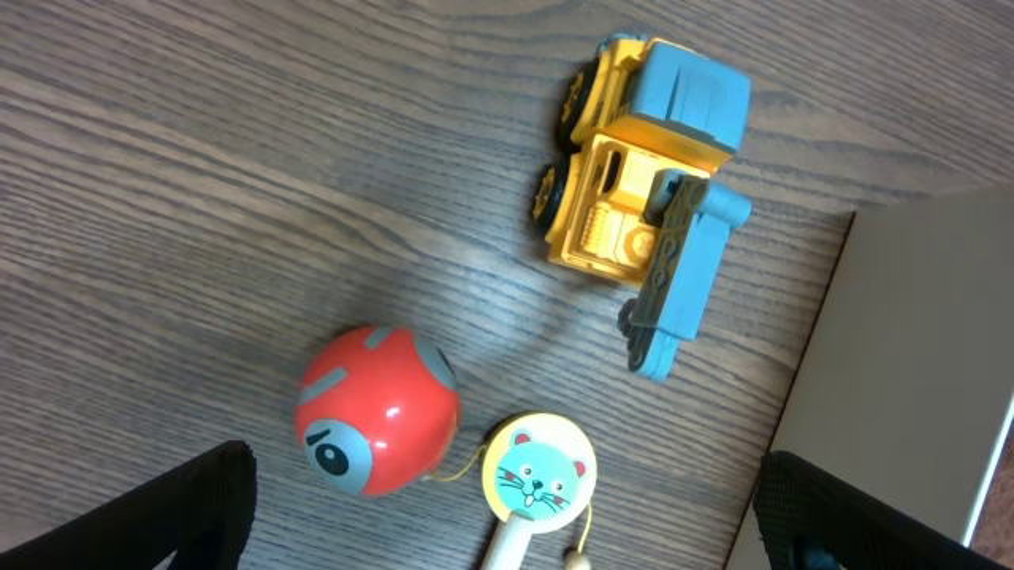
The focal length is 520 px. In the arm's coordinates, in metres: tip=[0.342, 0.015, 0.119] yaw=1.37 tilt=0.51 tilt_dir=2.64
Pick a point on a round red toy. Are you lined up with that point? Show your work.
Round red toy: pixel (377, 410)
Spot straight below the gripper: (464, 386)
Gap right in the picture ~ -0.029 m
Gap up in the picture ~ -0.004 m
Picture right, in the arm's axes = (cos(yaw), sin(yaw)) = (cos(1.37), sin(1.37)) = (0.199, 0.980)
Picture up, in the arm's axes = (-sin(yaw), cos(yaw)) = (-0.980, 0.199)
Move = gap right * picture right + gap up * picture up = -0.029 * (0.199, 0.980) + (-0.004) * (-0.980, 0.199) = (-0.002, -0.029) m
Target = tip + move = (0.342, 0.015) + (-0.002, -0.029) = (0.340, -0.014) m
Length of the move = sqrt((-0.002)**2 + (-0.029)**2) = 0.029 m
Lined up (within 0.02 m)? 0.029 >= 0.02, so no
